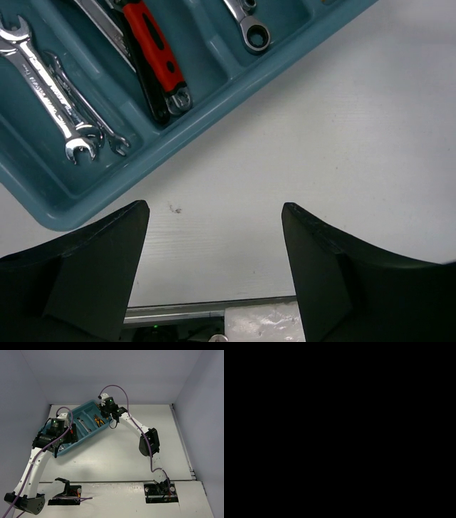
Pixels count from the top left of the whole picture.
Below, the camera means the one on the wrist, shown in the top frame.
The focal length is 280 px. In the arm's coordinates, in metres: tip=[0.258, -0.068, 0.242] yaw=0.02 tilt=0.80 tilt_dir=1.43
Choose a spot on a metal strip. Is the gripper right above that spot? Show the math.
Metal strip: at (186, 310)
Going straight down, the gripper lands at: (194, 171)
Gap right in the image ≈ -0.014 m
Gap up in the image ≈ -0.203 m
Image right, in the arm's axes = (cos(yaw), sin(yaw)) = (cos(0.02), sin(0.02)) = (1.000, 0.020)
Image up, in the arm's axes = (-sin(yaw), cos(yaw)) = (-0.020, 1.000)
Move = gap right × image right + gap up × image up = -0.014 × (1.000, 0.020) + (-0.203) × (-0.020, 1.000) = (-0.010, -0.203) m
Goal = tip + move = (0.258, -0.068) + (-0.010, -0.203) = (0.248, -0.271) m
Distance to move = √((-0.010)² + (-0.203)²) = 0.203 m
Lined up (within 0.02 m)? 0.203 ≥ 0.02, so no
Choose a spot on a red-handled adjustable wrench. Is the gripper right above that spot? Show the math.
Red-handled adjustable wrench: at (157, 50)
Going straight down, the gripper lands at: (194, 171)
Gap right in the image ≈ -0.042 m
Gap up in the image ≈ 0.140 m
Image right, in the arm's axes = (cos(yaw), sin(yaw)) = (cos(0.02), sin(0.02)) = (1.000, 0.020)
Image up, in the arm's axes = (-sin(yaw), cos(yaw)) = (-0.020, 1.000)
Move = gap right × image right + gap up × image up = -0.042 × (1.000, 0.020) + 0.140 × (-0.020, 1.000) = (-0.045, 0.139) m
Goal = tip + move = (0.258, -0.068) + (-0.045, 0.139) = (0.213, 0.071) m
Distance to move = √((-0.045)² + 0.139²) = 0.146 m
Lined up (within 0.02 m)? 0.146 ≥ 0.02, so no
